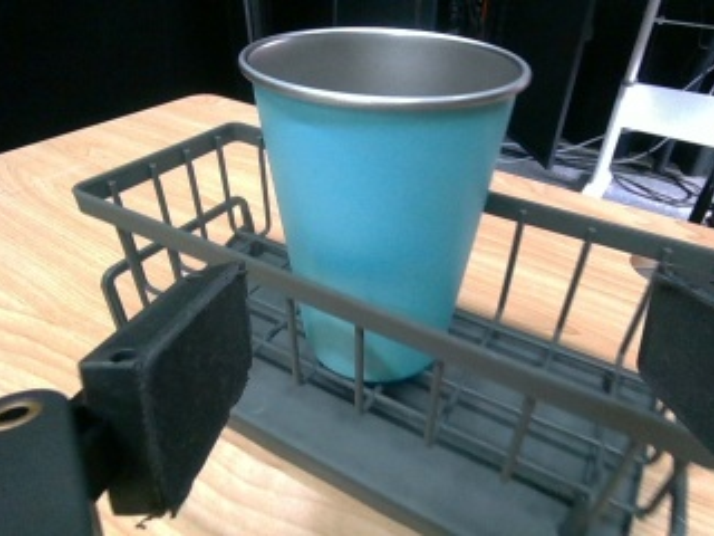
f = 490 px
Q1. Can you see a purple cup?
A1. no

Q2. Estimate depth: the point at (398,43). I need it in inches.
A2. approx. 7.2 inches

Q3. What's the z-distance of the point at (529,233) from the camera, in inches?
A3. approx. 14.4 inches

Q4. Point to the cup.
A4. (382,202)

